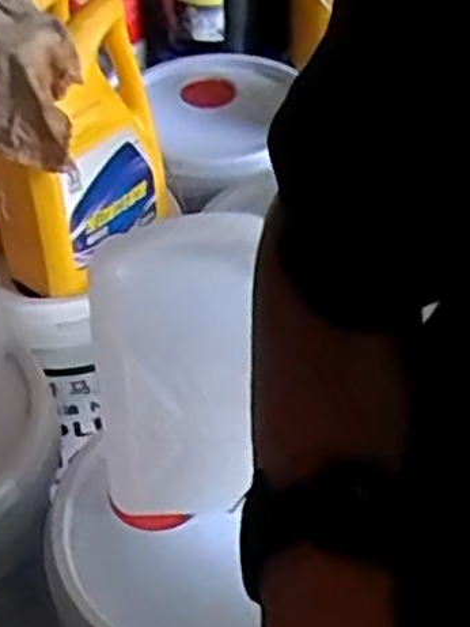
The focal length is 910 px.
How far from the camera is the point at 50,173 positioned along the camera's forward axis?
2.953 ft

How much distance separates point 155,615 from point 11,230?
46.6 centimetres

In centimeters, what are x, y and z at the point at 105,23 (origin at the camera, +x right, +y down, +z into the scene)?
(-13.6, -30.3, 94.1)

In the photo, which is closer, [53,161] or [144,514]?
[144,514]

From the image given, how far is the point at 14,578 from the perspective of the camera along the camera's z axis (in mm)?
946

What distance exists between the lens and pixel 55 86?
88.2 cm

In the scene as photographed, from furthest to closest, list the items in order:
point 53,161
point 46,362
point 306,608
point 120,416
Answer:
point 46,362 → point 53,161 → point 120,416 → point 306,608

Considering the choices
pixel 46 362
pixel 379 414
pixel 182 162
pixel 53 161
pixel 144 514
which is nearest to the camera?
pixel 379 414

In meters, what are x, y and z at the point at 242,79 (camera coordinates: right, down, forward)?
(0.011, -0.372, 1.454)

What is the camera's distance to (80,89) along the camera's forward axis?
36.14 inches

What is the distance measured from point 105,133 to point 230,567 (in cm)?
47.1

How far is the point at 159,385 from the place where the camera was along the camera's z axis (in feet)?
2.305

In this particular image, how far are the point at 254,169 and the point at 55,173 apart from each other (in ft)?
1.443

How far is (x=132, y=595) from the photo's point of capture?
29.12 inches

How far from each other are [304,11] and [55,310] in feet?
5.246

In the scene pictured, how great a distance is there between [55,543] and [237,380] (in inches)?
9.01

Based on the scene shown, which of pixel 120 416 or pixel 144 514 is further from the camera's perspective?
pixel 144 514

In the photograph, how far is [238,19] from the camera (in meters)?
2.273

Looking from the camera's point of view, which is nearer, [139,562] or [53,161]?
[139,562]

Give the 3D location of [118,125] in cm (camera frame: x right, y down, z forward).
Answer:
(-12.7, -20.6, 98.8)

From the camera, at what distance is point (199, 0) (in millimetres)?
2247

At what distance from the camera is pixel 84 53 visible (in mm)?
929

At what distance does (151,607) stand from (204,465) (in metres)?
0.121
